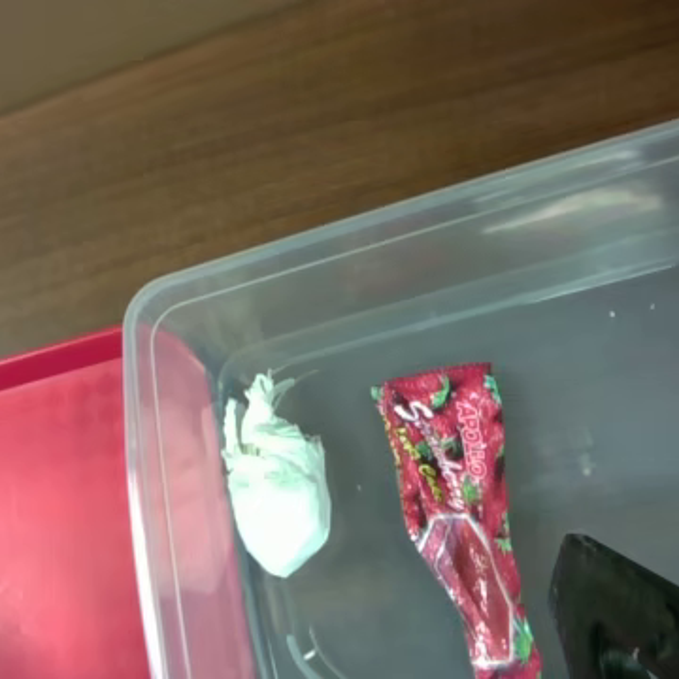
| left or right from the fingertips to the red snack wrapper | Right. |
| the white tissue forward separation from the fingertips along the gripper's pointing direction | 15.6 cm. |
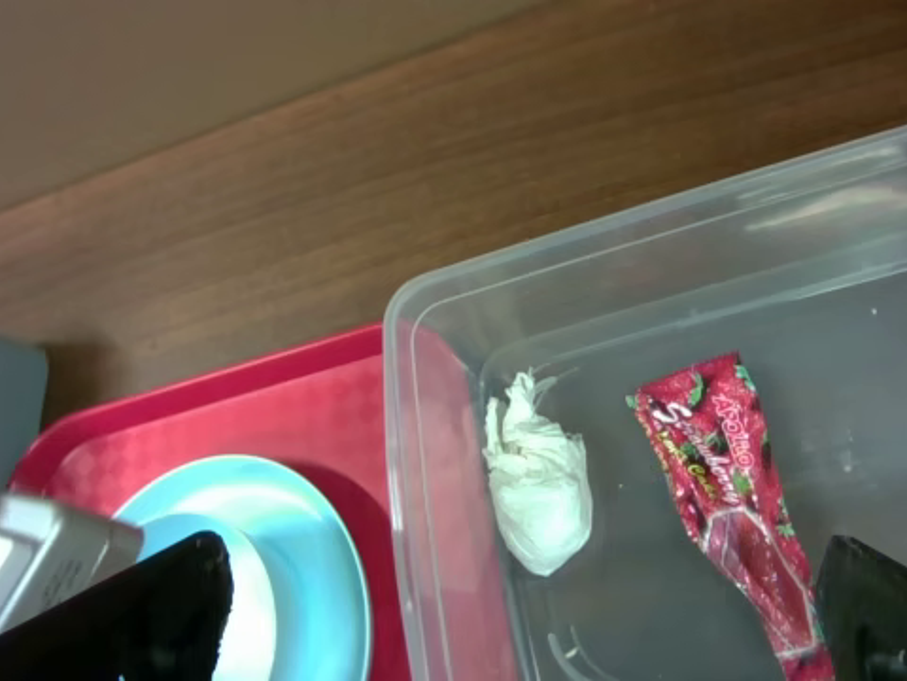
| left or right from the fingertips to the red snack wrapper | Right. |
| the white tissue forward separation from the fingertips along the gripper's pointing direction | 15.6 cm. |
